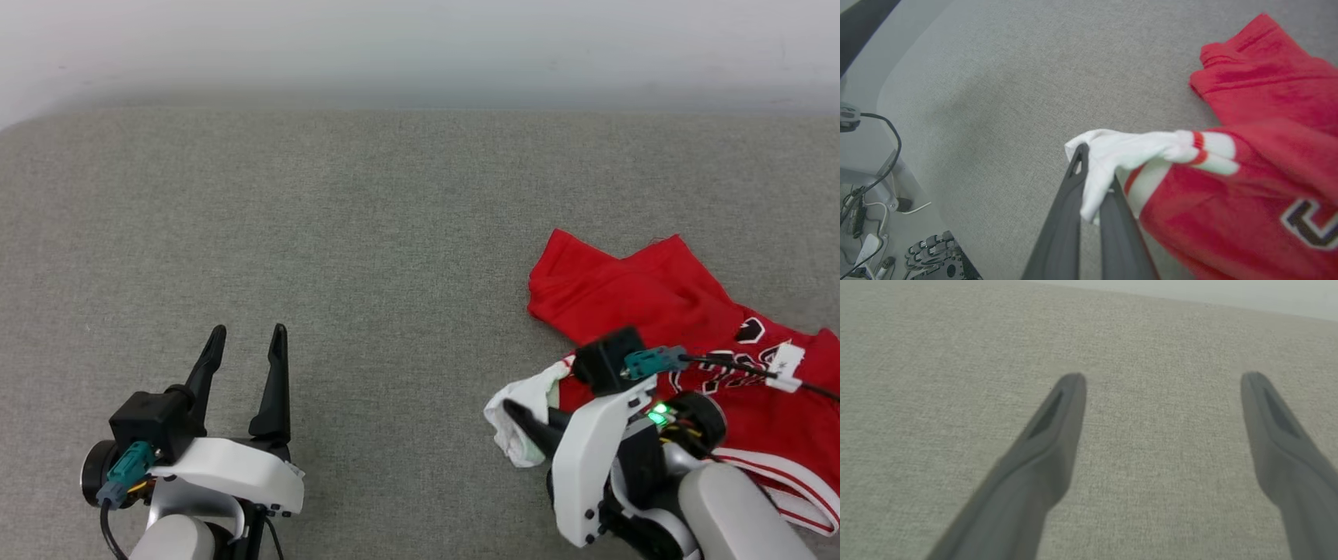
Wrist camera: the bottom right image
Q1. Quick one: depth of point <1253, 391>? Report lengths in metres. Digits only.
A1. 0.090

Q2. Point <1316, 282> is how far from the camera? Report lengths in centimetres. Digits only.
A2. 52.4

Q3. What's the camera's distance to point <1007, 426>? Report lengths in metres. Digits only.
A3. 0.258

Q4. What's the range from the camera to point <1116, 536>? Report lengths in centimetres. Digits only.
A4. 20.8

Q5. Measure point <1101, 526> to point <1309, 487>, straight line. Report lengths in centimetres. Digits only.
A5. 15.4

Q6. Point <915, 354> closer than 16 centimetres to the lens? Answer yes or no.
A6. no

